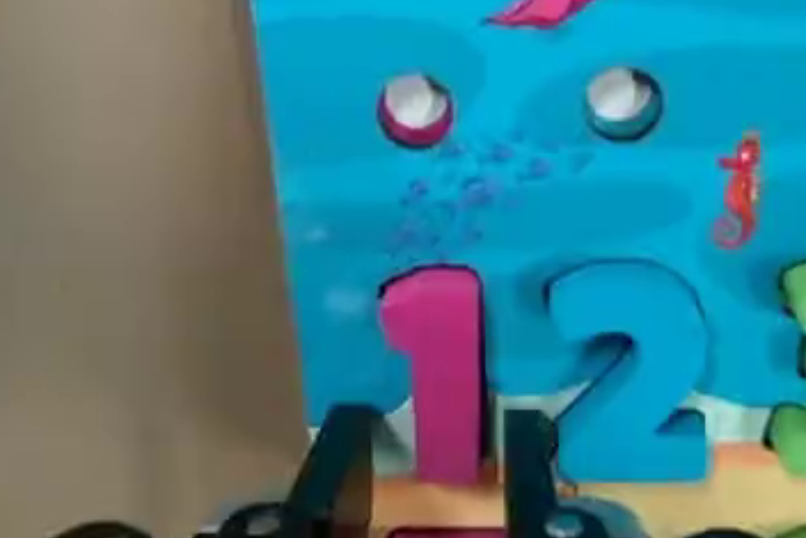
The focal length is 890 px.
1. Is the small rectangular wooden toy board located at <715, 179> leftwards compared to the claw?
Nope.
